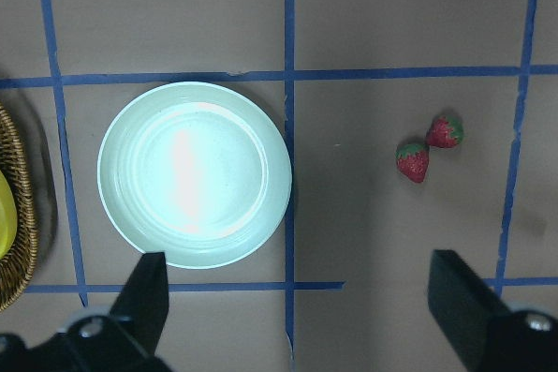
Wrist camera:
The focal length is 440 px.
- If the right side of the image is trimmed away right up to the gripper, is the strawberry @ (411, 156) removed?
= yes
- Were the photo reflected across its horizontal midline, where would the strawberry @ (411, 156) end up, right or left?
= right
